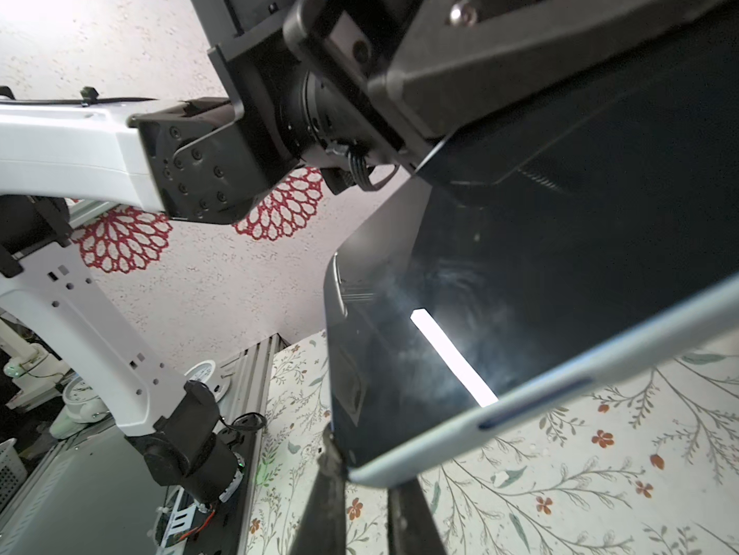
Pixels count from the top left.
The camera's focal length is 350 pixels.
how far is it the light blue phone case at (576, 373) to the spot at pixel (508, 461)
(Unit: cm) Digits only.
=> 34.2
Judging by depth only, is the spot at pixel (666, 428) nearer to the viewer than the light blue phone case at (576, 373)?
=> No.
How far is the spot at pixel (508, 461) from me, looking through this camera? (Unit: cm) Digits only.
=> 34.1
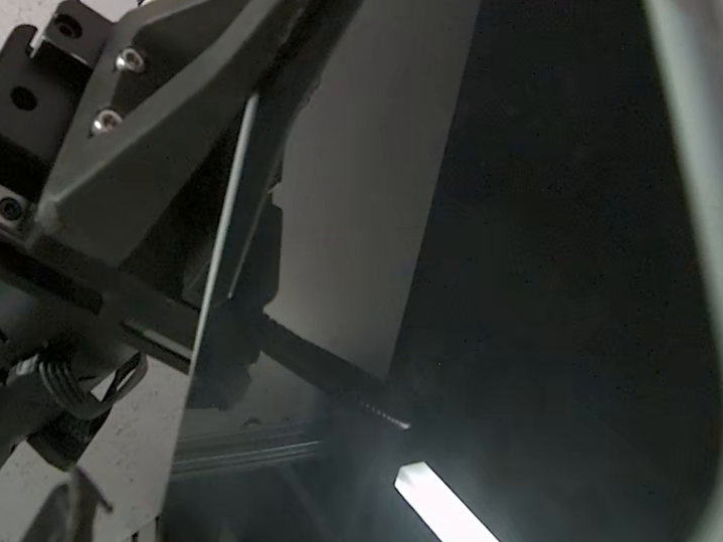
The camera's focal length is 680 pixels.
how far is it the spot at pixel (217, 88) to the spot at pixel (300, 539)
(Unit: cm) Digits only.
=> 7.7
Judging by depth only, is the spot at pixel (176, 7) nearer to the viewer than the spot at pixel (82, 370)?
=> Yes.
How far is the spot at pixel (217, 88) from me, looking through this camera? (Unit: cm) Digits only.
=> 11.8
